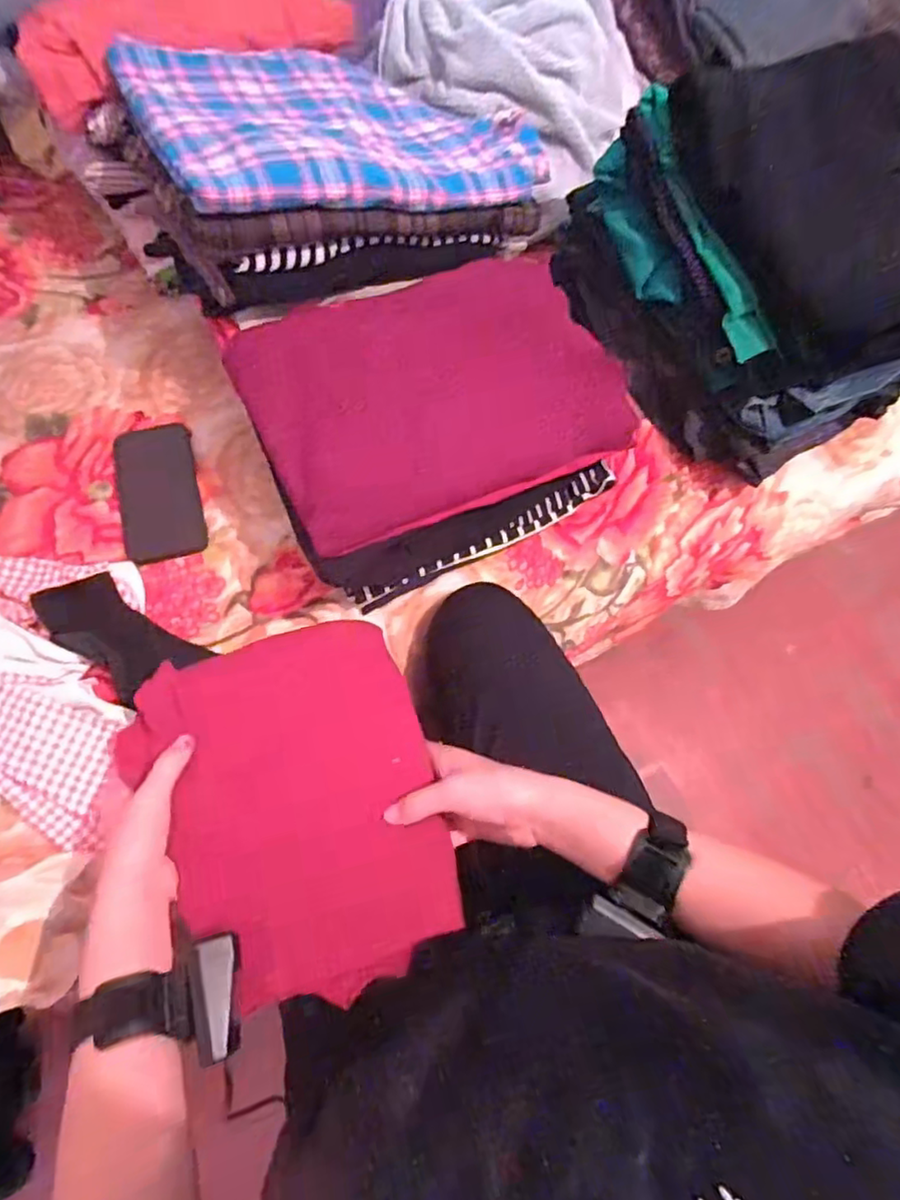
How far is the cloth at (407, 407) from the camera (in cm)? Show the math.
Edges: (271, 468), (603, 348)
Real span ≈ 33.3 cm
Apparent span = sqrt((603 - 271)^2 + (468 - 348)^2) = 353 px
Focal length ≈ 620 px
Distance = focal length * real span / apparent span = 620 * 33.3 / 353 = 58.5 cm
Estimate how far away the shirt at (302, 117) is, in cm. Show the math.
Edges: (133, 125), (544, 148)
Real span ≈ 40.1 cm
Apparent span = sqrt((544 - 133)^2 + (148 - 125)^2) = 412 px
Distance = focal length * real span / apparent span = 620 * 40.1 / 412 = 60.3 cm
